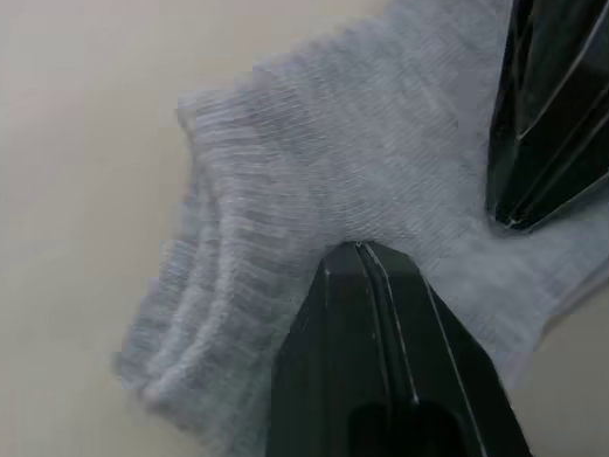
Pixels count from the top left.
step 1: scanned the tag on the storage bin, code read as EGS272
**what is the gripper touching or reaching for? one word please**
fabric

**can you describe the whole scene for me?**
a light grey piece of knit fabric with a ribbed edge, which looks like folded socks, lies on a plain beige surface. two dark, angular gripper fingers come in from the right and bottom, over the fabric. the picture is a bit blurry.

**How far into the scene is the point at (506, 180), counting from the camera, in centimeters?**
Approximately 8.7 centimetres.

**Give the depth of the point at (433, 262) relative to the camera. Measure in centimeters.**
I'd say 9.3 centimetres.

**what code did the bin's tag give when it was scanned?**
it was EGS272

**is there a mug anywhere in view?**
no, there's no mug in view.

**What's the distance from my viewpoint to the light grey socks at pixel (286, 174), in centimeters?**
9.1 centimetres, roughly.

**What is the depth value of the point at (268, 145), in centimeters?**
Roughly 9.2 centimetres from the viewpoint.

